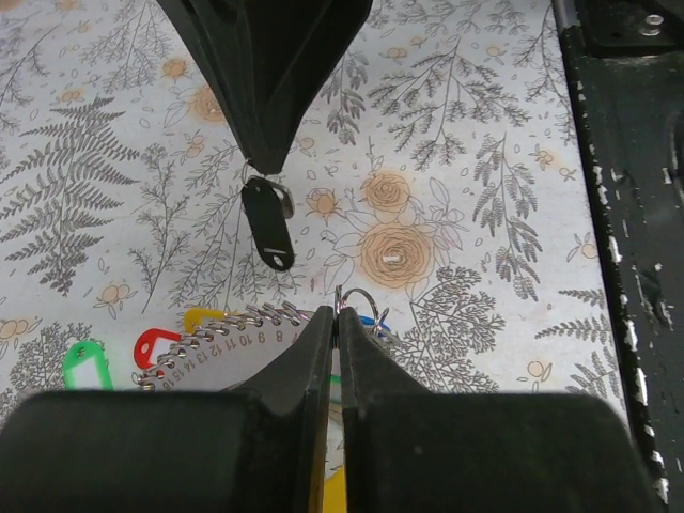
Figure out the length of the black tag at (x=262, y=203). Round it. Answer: 5 centimeters.
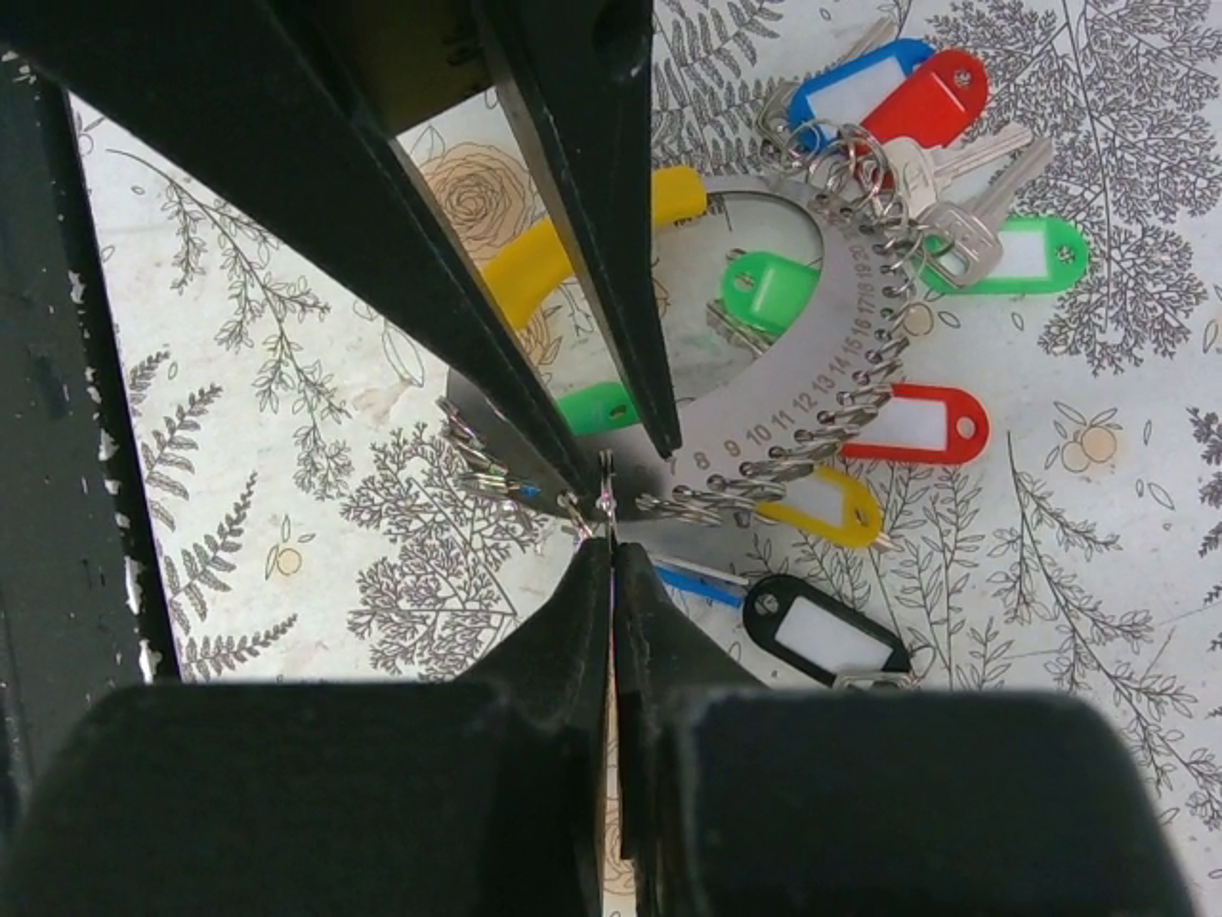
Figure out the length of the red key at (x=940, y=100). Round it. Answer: 3 centimeters.
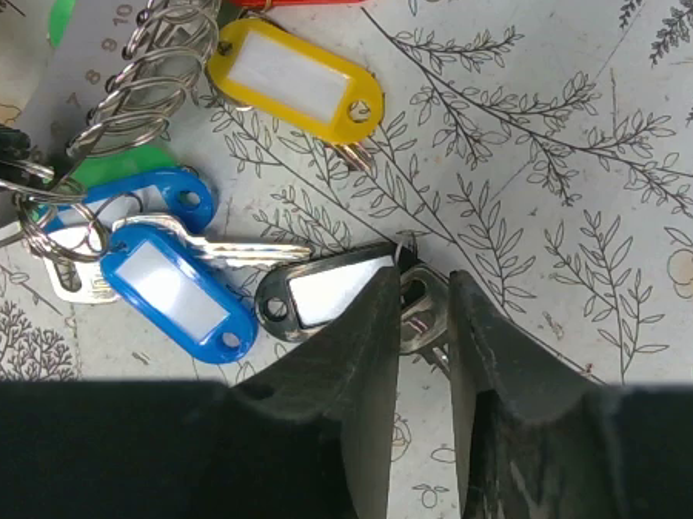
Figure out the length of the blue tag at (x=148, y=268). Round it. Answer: 5 centimeters.
